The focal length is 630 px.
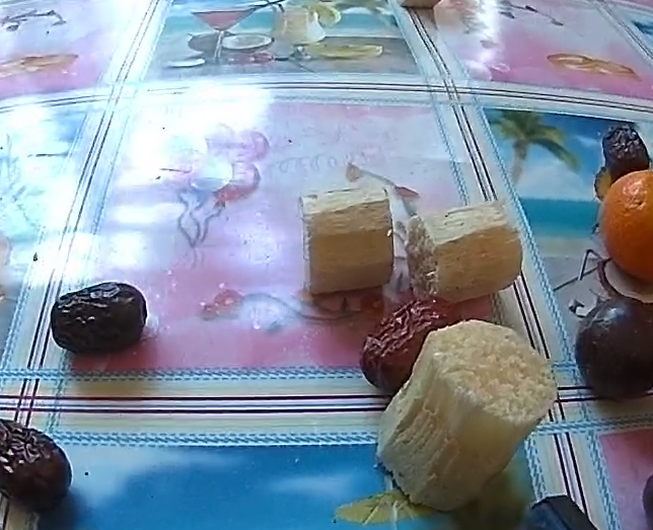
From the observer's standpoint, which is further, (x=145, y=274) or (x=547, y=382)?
(x=145, y=274)

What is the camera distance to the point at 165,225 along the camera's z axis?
197mm

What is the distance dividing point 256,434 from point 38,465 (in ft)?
0.175

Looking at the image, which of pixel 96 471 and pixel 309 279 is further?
pixel 309 279

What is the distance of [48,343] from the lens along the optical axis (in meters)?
0.163

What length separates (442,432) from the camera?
125 millimetres

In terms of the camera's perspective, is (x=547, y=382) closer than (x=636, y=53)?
Yes

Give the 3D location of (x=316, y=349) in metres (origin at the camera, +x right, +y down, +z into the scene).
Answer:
(-0.002, 0.023, 0.167)

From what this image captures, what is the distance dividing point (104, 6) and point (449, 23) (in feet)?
0.631

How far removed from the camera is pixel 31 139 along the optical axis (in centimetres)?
23.0

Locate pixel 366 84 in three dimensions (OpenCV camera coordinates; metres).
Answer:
(0.018, -0.078, 0.261)

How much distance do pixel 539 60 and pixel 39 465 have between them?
0.283m

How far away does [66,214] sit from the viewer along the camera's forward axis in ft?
0.656

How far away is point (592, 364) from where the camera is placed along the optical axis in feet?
0.510

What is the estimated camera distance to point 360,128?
0.238 metres

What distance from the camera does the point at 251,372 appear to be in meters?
0.161

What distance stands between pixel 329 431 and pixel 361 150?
11.5 cm

